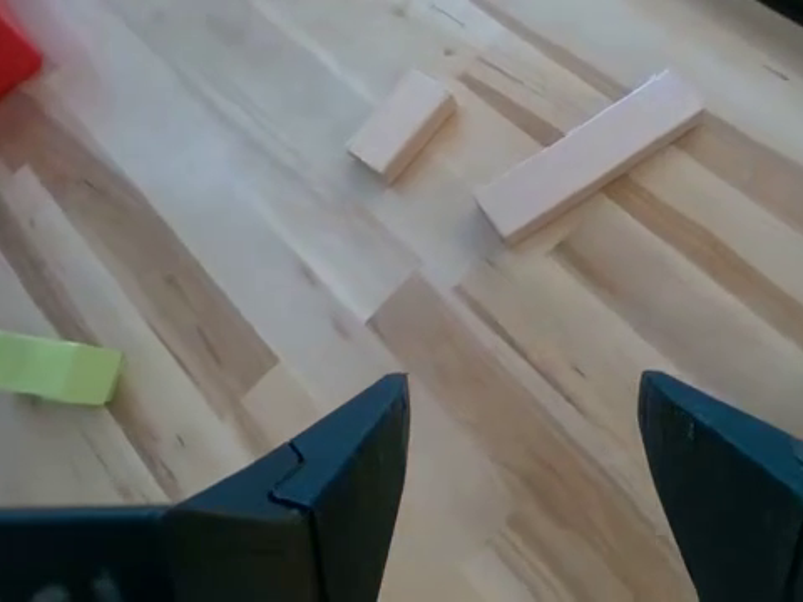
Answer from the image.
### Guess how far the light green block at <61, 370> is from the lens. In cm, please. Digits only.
27.0

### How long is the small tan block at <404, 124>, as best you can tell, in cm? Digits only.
6.0

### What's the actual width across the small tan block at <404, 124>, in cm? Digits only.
3.2

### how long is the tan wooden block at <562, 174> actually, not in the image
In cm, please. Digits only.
12.2

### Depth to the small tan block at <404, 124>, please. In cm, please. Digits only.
29.3

